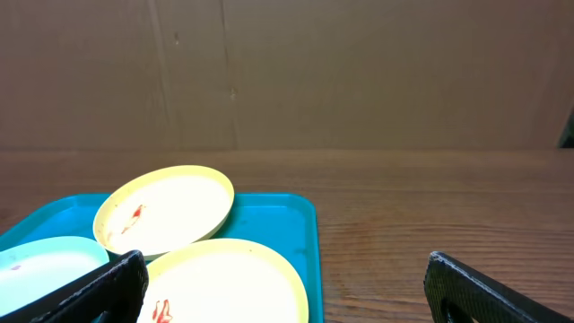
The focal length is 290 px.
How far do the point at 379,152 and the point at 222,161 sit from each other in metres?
0.323

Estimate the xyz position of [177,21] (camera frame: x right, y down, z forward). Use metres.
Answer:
(-0.207, -0.267, 0.557)

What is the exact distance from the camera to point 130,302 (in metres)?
0.085

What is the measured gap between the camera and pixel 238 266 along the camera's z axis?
325 millimetres

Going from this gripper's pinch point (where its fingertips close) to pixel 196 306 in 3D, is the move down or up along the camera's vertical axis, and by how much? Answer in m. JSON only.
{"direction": "down", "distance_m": 0.109}

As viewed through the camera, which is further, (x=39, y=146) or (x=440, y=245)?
(x=39, y=146)

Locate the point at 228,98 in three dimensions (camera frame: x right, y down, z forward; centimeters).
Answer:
(-11.8, -13.0, 60.9)

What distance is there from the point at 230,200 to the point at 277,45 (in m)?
0.322

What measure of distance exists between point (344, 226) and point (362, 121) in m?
0.283

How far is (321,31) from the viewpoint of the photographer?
1.776 ft

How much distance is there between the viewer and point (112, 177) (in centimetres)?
55.5

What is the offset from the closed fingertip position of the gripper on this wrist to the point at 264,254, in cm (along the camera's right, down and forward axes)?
(-2.2, 7.0, 22.9)

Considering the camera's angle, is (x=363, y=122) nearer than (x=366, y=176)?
No

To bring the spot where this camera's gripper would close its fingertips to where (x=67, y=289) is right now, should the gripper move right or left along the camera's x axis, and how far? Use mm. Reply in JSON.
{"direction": "left", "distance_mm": 50}

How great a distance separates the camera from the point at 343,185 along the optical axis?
1.607ft

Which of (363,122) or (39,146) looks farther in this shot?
(39,146)

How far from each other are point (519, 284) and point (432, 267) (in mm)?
297

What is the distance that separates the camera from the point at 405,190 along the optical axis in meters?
0.463

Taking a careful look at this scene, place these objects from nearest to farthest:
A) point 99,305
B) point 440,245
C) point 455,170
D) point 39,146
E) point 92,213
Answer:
point 99,305 → point 440,245 → point 92,213 → point 455,170 → point 39,146

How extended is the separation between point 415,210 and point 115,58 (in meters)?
0.634

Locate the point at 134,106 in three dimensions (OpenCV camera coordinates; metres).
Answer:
(-0.330, -0.119, 0.636)

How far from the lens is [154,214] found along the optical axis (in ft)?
1.365

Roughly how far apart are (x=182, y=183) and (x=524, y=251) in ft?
1.536

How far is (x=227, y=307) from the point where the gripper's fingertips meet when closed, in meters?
0.226

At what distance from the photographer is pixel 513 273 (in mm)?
308

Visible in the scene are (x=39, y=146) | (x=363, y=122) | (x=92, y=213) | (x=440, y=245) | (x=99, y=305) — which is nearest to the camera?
(x=99, y=305)

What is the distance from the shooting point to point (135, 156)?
0.639m
